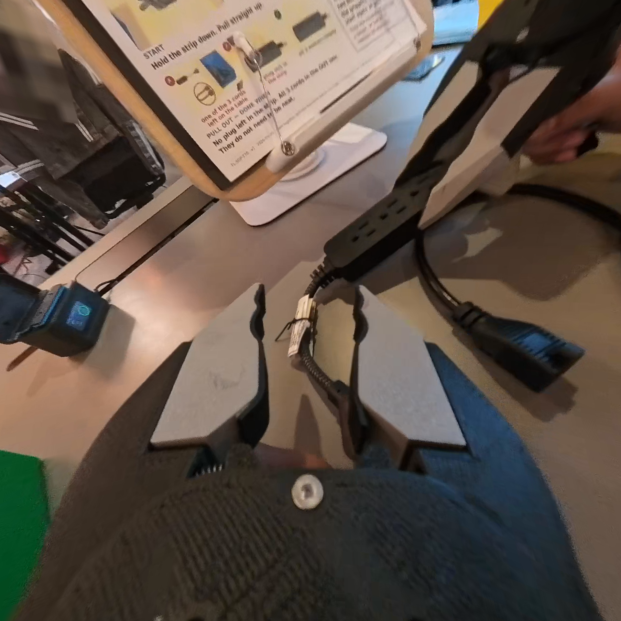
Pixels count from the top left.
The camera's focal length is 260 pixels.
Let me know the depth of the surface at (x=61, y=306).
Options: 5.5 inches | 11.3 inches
11.3 inches
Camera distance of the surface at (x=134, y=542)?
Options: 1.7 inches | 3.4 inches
1.7 inches
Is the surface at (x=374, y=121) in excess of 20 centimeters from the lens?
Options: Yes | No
Yes
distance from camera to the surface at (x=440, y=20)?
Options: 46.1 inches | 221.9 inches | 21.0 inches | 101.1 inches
21.0 inches
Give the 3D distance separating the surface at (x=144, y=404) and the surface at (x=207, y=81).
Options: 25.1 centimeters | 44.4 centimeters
25.1 centimeters
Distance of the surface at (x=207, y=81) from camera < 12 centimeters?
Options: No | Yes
No
